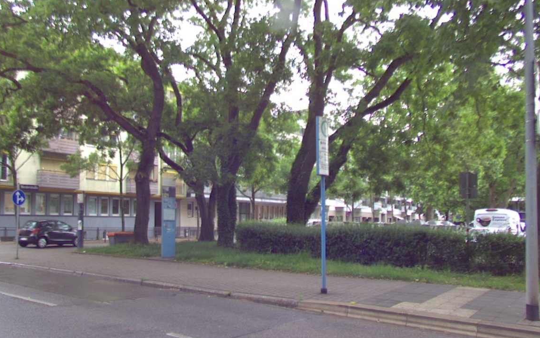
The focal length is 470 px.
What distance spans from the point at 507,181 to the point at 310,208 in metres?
39.2

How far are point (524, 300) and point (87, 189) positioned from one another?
37131 mm

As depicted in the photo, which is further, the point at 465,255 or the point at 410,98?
the point at 410,98

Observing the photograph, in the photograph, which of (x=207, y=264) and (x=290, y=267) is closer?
(x=290, y=267)

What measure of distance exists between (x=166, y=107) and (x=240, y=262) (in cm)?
1204

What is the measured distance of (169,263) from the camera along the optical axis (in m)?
15.0

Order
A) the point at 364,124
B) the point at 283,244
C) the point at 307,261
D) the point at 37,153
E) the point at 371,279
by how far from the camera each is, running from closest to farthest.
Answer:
the point at 371,279, the point at 307,261, the point at 283,244, the point at 364,124, the point at 37,153

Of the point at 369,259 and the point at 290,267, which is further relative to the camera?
the point at 369,259

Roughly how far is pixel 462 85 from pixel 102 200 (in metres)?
38.0

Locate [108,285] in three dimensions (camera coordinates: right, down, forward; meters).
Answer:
(-3.93, 2.75, 10.95)

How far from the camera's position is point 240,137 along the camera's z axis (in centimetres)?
1920

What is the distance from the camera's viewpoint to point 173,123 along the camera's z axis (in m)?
25.2

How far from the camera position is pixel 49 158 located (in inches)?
1450

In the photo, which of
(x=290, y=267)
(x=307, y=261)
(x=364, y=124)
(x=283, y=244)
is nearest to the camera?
(x=290, y=267)

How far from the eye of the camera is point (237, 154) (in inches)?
725

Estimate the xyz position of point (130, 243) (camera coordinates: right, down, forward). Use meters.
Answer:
(-5.85, 3.01, 19.05)

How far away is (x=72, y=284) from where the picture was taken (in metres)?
10.9

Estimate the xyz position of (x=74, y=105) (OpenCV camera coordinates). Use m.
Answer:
(-9.26, -2.95, 21.69)

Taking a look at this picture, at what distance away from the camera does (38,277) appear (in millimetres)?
12127

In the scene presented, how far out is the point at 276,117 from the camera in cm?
2205

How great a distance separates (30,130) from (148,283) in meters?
22.8

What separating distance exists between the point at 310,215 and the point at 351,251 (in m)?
7.41

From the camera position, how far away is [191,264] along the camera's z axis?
1465 cm
